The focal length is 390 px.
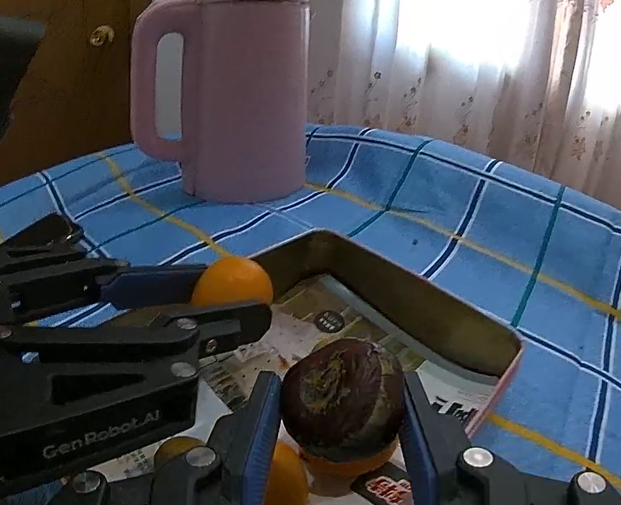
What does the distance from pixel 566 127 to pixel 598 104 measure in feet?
0.89

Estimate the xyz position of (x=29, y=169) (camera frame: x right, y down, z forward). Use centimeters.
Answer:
(-73.8, -23.2, 81.2)

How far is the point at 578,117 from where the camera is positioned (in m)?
1.22

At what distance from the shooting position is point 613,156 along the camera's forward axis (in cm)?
142.2

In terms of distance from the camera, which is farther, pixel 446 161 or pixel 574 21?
pixel 574 21

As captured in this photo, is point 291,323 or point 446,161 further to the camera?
point 446,161

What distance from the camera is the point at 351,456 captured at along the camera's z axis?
0.10m

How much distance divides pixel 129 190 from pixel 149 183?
28 millimetres

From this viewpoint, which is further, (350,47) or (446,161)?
(350,47)

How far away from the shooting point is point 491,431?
0.17 metres

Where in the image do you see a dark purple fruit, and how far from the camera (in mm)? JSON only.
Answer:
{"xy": [341, 407], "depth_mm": 98}

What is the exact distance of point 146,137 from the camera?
34.5 centimetres

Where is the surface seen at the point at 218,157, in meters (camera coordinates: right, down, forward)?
(-0.090, -0.094, 0.368)

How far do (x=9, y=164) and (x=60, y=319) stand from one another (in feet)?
2.81

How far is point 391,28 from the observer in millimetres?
895

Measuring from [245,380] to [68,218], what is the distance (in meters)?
0.28

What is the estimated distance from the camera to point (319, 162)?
0.45 m

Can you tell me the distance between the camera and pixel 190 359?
0.365 feet
